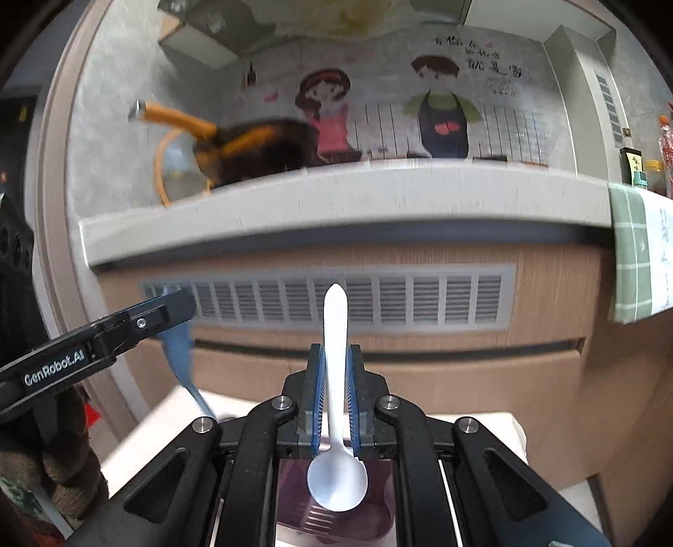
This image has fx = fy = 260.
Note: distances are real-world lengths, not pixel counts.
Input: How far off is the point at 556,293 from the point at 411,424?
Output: about 30 centimeters
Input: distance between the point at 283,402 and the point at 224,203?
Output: about 26 centimeters
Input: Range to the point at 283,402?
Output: about 8 centimeters
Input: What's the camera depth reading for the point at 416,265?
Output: about 27 centimeters
